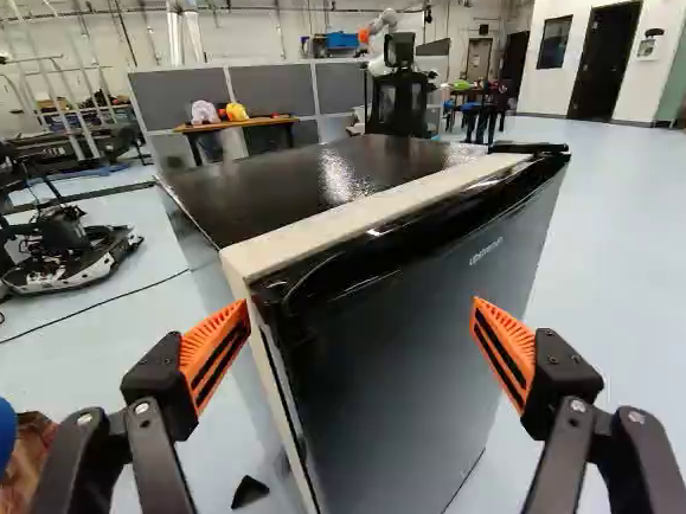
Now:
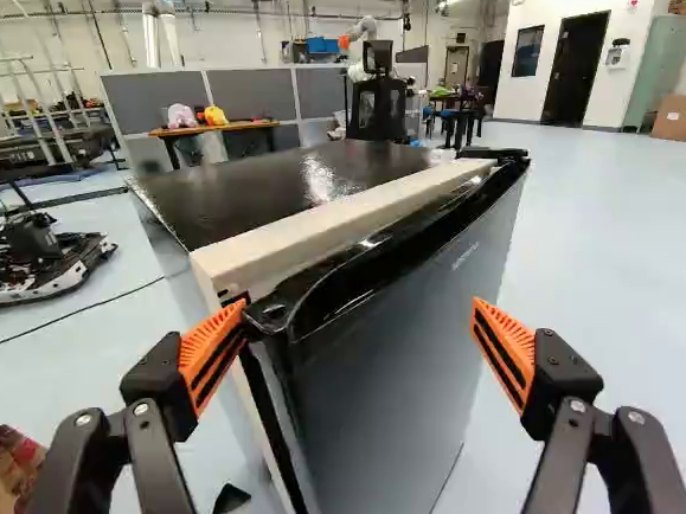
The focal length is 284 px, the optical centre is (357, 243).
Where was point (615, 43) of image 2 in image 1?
[648, 33]
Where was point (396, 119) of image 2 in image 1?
[416, 113]
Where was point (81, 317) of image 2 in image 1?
[109, 307]
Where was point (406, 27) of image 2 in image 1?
[428, 20]
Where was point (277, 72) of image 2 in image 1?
[297, 68]
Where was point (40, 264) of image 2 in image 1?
[71, 255]
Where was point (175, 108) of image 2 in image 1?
[199, 104]
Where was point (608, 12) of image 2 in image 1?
[640, 1]
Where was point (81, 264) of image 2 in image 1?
[109, 256]
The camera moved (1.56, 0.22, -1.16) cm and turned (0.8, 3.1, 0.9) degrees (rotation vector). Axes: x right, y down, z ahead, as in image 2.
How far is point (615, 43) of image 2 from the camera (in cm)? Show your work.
Same point in image 1: (648, 33)
Lens distortion: too large to triangulate
Estimated depth ≈ 483.3 cm
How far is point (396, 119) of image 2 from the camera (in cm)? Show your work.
Same point in image 1: (416, 113)
Lens distortion: small
Corrected for the turn = (416, 113) rotated by (-0.8, -3.1, -0.9) degrees = (398, 118)
Disparity in x = 398 - 396 = 2 px, too small to triangulate
Estimated depth ≈ 193.3 cm
